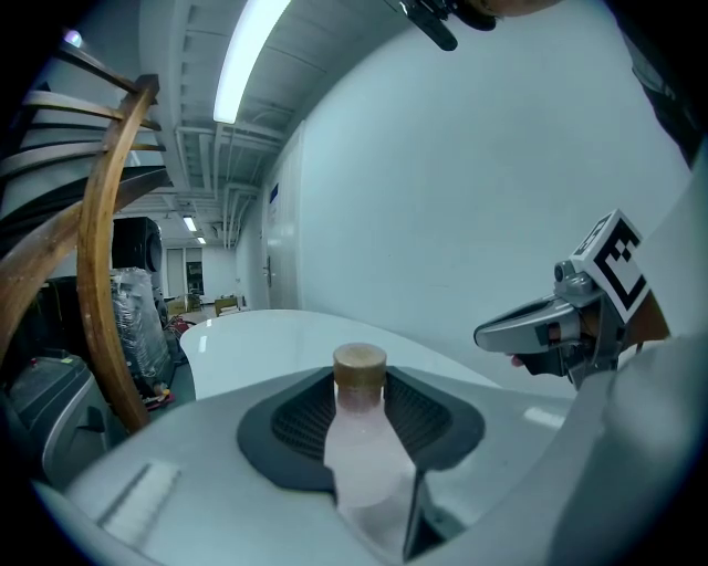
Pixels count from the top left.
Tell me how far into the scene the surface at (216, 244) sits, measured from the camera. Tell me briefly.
324.8 centimetres.
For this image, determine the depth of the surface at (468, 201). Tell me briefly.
Estimated at 33.1 centimetres.
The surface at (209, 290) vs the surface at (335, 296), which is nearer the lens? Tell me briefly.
The surface at (335, 296) is nearer the lens.
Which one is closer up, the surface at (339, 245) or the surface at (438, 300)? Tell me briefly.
The surface at (438, 300) is nearer.
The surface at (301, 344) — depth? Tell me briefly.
Looks like 45.3 centimetres.
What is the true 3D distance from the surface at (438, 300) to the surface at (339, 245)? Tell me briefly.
I'd say 45.9 centimetres.
